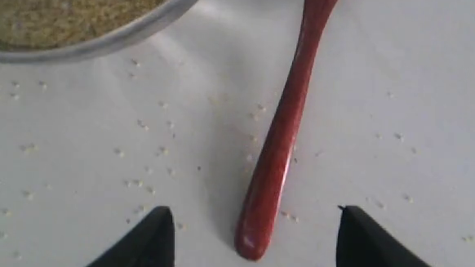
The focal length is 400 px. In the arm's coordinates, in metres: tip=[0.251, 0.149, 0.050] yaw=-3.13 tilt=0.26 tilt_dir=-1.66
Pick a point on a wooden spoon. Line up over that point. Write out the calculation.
Wooden spoon: pixel (287, 113)
Spot straight below the gripper: (252, 188)
Error right in the image ~ 0.014 m
Error up in the image ~ 0.033 m
Image right, in the arm's axes = (cos(yaw), sin(yaw)) = (cos(-3.13), sin(-3.13)) = (-1.000, -0.012)
Image up, in the arm's axes = (-sin(yaw), cos(yaw)) = (0.012, -1.000)
Move = error right * image right + error up * image up = 0.014 * (-1.000, -0.012) + 0.033 * (0.012, -1.000) = (-0.014, -0.033) m
Goal = tip + move = (0.251, 0.149) + (-0.014, -0.033) = (0.237, 0.116) m
Length of the move = sqrt((-0.014)**2 + (-0.033)**2) = 0.036 m
Lined up to begin with (within 0.02 m)? 0.036 >= 0.02, so no
